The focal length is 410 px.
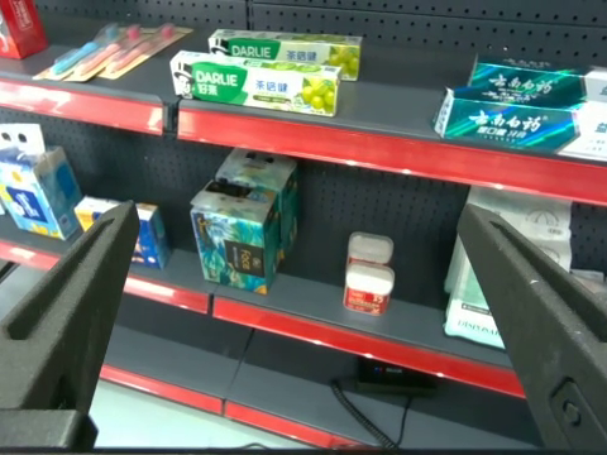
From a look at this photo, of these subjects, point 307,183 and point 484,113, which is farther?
point 307,183

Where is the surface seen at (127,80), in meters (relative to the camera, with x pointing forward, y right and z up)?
(0.564, -0.250, 0.208)

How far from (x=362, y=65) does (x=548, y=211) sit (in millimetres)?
422

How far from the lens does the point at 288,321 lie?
2.447 ft

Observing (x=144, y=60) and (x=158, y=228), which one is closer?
(x=144, y=60)

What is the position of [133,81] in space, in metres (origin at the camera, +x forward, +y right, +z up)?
(0.561, -0.240, 0.205)

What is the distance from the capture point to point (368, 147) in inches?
19.40

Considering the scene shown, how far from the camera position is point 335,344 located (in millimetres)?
743

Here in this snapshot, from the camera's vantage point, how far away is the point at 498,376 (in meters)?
0.708

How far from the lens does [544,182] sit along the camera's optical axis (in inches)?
18.56

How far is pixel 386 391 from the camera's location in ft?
3.293

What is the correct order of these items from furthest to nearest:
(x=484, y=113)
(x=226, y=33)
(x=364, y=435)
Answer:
(x=364, y=435)
(x=226, y=33)
(x=484, y=113)

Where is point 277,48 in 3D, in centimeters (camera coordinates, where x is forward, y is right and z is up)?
(57.5, -3.8, 24.9)

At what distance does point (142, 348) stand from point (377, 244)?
2.159 ft

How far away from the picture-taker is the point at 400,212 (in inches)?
33.07

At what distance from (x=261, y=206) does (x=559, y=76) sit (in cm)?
43.9

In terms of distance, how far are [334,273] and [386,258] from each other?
113mm

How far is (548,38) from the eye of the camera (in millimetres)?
640

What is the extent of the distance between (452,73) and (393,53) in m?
0.104

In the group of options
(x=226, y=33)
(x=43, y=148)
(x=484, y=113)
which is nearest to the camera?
(x=484, y=113)

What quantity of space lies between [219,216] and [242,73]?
0.820 ft

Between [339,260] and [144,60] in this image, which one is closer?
[144,60]

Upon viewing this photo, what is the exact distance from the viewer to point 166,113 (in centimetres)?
52.7
